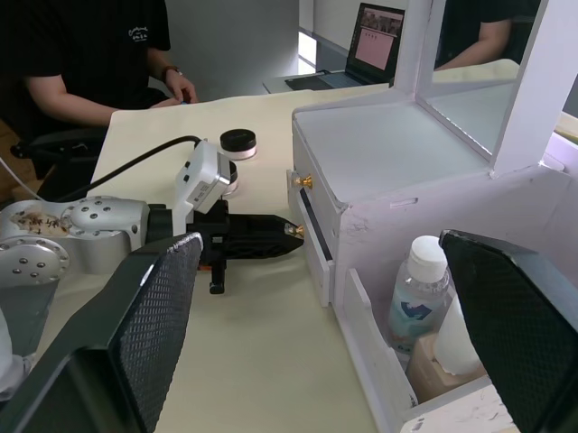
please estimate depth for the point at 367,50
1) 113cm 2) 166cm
1
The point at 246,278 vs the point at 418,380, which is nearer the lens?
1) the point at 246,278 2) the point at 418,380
2
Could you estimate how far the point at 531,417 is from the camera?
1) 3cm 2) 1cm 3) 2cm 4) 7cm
4
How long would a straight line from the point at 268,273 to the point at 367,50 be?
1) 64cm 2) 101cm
2
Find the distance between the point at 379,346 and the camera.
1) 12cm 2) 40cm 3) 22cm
3
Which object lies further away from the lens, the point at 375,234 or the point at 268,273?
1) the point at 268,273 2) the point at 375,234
1
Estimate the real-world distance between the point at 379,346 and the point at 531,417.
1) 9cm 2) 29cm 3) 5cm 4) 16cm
4
